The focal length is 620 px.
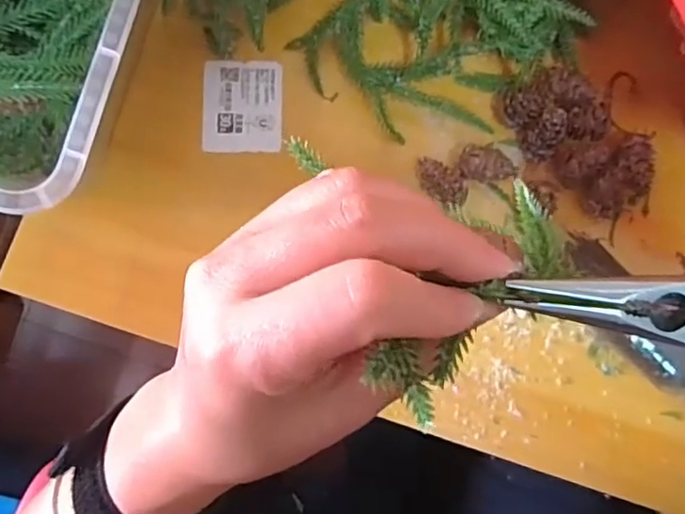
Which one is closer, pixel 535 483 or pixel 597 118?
pixel 597 118

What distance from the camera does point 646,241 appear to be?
386 mm

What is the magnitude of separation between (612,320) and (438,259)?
52 mm

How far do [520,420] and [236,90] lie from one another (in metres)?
0.266

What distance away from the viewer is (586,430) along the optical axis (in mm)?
372

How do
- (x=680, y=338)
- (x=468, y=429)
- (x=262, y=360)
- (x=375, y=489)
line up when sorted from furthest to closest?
(x=375, y=489) → (x=468, y=429) → (x=680, y=338) → (x=262, y=360)

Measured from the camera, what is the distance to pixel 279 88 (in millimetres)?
392

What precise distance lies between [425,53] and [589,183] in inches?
4.93

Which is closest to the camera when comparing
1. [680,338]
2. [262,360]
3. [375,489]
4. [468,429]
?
[262,360]

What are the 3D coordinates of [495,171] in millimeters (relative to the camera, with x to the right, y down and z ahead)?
(91, -51, 370)

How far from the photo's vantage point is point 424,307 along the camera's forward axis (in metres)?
0.148

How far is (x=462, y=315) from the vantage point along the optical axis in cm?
15.9

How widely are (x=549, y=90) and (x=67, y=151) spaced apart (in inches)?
10.58

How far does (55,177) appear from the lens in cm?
24.3

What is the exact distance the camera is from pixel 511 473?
44.1 cm

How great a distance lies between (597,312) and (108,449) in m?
0.169

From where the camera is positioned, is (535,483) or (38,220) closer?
(38,220)

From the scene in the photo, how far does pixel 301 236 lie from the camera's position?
0.506ft

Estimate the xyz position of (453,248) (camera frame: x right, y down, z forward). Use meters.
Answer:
(0.028, -0.002, 0.160)

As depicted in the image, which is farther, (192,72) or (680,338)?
(192,72)

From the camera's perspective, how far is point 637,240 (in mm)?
386

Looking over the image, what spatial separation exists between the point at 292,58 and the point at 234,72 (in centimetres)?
3.7

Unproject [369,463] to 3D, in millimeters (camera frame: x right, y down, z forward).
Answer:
(18, 140, 421)
